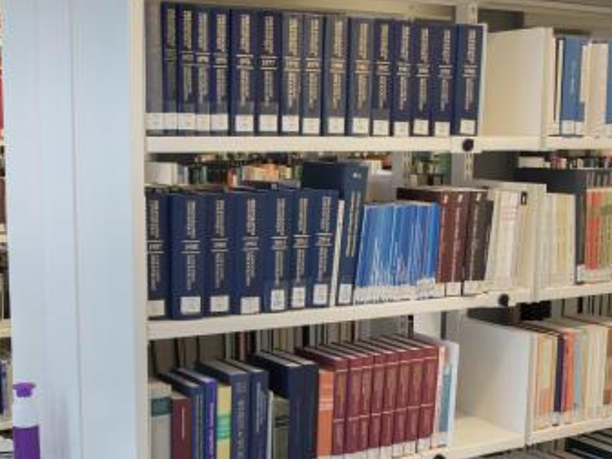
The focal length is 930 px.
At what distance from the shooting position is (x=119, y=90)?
208cm

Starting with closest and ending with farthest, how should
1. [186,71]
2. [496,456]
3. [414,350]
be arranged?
[186,71] < [414,350] < [496,456]

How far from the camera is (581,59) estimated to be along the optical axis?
290 centimetres

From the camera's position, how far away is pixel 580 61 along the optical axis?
2.90m

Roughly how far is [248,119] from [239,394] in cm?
67

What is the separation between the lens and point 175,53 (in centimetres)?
217

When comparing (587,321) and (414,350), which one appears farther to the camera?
(587,321)

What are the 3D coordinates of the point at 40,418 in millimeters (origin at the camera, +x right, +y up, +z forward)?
(-782, -556, 2658)

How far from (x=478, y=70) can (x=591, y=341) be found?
37.5 inches

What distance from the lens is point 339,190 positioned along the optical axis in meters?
2.47

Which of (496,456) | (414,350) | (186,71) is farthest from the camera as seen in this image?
(496,456)

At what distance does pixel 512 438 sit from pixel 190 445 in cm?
110

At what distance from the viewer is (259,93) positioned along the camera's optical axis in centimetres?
229

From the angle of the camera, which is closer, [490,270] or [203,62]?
[203,62]

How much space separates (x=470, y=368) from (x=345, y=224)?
0.89 m

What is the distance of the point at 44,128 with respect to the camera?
248 cm

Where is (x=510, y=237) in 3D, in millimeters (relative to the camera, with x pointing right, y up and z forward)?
(574, -29, 2754)

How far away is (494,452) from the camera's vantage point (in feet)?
9.45

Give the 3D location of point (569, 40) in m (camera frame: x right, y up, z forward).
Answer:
(0.74, 0.53, 2.86)

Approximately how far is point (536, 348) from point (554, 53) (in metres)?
0.85

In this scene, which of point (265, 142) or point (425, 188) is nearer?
point (265, 142)

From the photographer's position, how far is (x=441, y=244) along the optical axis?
8.64 ft

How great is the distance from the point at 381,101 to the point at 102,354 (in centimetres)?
98
